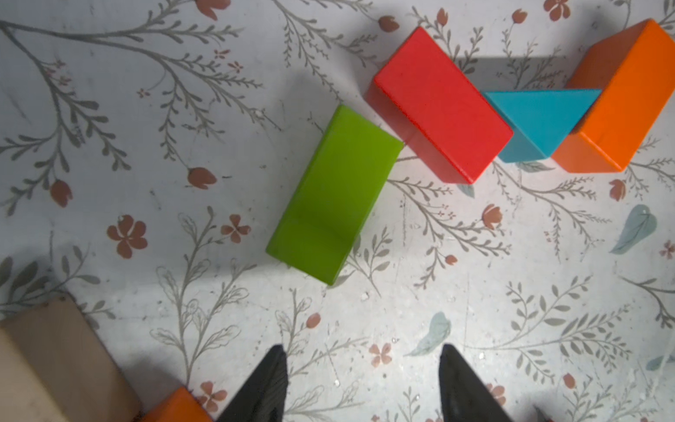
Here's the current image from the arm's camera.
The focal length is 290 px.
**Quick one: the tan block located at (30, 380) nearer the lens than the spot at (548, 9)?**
yes

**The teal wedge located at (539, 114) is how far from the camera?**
Estimated at 11.4 centimeters.

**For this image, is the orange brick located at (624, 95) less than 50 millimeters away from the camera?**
no

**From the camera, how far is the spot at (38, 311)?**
12.4 centimeters.

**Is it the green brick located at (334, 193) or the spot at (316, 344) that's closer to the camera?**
The green brick located at (334, 193), it seems.

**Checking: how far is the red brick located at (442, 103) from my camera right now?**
Maybe 11.2 centimeters.

